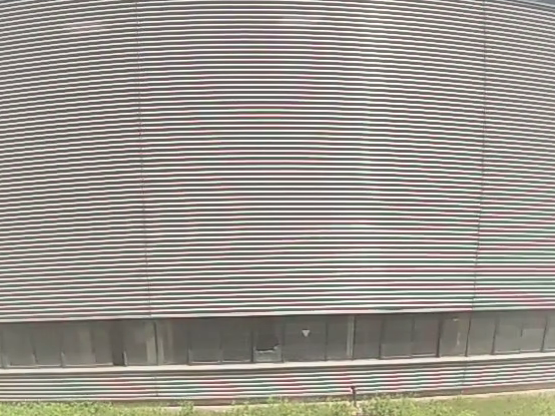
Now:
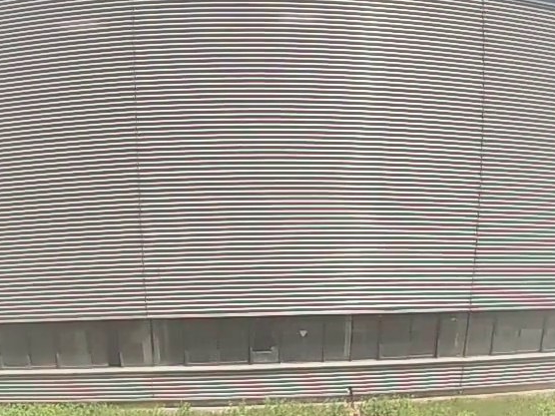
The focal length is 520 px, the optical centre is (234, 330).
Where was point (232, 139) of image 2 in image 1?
[239, 145]
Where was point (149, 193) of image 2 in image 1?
[165, 192]
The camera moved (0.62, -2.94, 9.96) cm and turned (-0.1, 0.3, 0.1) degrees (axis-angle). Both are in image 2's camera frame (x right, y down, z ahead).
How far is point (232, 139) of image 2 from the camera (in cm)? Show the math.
In image 1: (239, 145)
Lens distortion: too large to triangulate
Depth ≈ 74.5 cm
